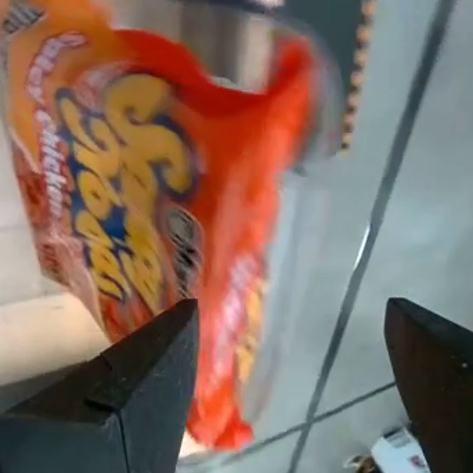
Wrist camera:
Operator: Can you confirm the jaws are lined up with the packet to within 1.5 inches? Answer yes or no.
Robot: No.
